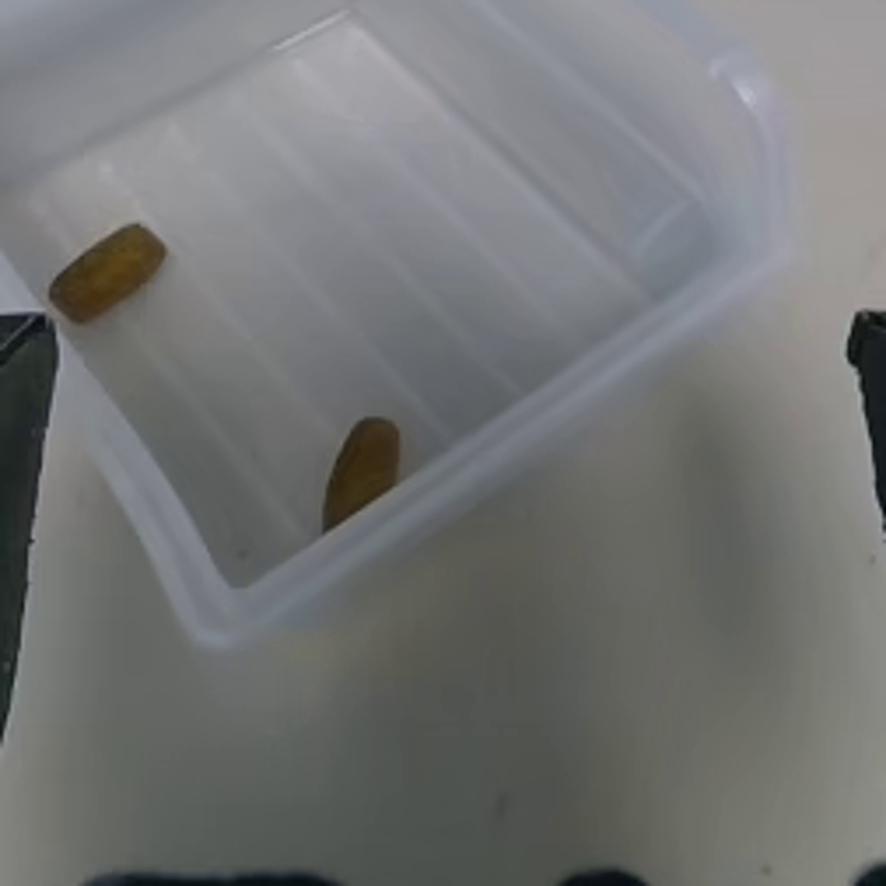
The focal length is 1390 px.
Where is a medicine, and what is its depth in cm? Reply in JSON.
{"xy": [369, 467], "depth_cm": 17.3}
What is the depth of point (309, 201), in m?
0.202
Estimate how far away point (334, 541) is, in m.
0.163
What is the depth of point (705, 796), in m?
0.154
